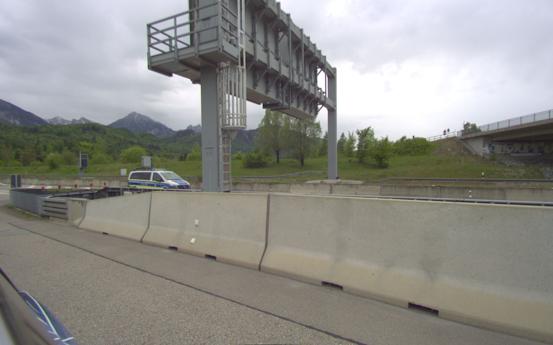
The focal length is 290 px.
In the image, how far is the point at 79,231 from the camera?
26.6 ft

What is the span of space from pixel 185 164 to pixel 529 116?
208ft

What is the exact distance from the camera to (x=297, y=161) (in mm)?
60062

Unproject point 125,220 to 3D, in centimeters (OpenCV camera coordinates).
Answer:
(-369, 121, 722)

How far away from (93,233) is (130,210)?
167 centimetres

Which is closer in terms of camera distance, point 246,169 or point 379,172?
point 379,172

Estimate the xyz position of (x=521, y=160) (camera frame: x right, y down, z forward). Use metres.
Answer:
(40.52, -1.78, 46.80)

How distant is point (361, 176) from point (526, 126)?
24468 millimetres

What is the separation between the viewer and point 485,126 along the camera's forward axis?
49709 millimetres

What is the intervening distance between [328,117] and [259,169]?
31112mm

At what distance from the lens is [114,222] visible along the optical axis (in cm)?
756

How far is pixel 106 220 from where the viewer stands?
7814mm

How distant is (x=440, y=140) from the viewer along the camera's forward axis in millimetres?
61155

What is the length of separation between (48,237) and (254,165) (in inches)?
1864

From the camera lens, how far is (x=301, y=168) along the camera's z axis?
51.6m

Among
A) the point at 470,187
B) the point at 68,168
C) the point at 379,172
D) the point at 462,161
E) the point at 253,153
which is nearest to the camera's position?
the point at 470,187

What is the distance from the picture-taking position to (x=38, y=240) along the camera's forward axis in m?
7.01

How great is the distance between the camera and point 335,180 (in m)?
22.3

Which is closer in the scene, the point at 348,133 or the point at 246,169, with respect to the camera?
the point at 246,169

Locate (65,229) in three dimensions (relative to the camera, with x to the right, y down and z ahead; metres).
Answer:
(-6.15, 1.69, 8.57)

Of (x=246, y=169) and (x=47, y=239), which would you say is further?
(x=246, y=169)

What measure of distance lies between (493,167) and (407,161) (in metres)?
12.4

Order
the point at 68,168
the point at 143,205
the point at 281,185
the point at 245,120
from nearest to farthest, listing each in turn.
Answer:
the point at 143,205
the point at 245,120
the point at 281,185
the point at 68,168
